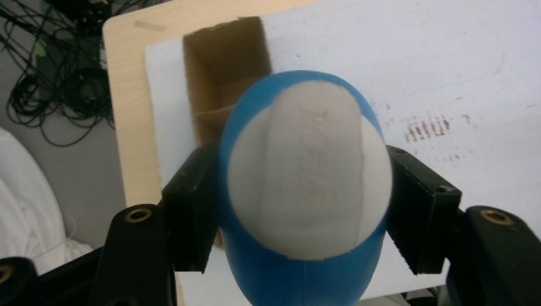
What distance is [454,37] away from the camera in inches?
18.05

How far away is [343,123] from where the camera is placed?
0.214ft

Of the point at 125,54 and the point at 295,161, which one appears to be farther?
the point at 125,54

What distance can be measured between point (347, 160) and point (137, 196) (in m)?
0.518

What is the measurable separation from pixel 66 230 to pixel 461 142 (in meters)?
1.468

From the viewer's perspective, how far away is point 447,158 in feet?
1.433

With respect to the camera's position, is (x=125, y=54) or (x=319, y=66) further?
(x=125, y=54)

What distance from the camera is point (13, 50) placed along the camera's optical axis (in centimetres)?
127.0

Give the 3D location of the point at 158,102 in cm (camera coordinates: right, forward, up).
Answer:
(-20.5, 50.7, 9.3)

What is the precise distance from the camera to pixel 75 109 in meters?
1.197

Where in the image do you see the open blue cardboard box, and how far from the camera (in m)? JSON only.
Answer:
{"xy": [226, 70], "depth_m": 0.435}

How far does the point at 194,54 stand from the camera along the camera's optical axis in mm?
364

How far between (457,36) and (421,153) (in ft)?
0.685

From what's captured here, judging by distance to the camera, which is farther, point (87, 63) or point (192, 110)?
point (87, 63)

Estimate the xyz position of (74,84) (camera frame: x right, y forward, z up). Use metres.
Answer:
(-0.849, 1.188, 0.297)

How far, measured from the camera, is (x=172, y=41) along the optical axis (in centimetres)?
51.7

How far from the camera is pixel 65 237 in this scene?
1196 millimetres

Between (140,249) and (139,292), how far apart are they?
0.039ft
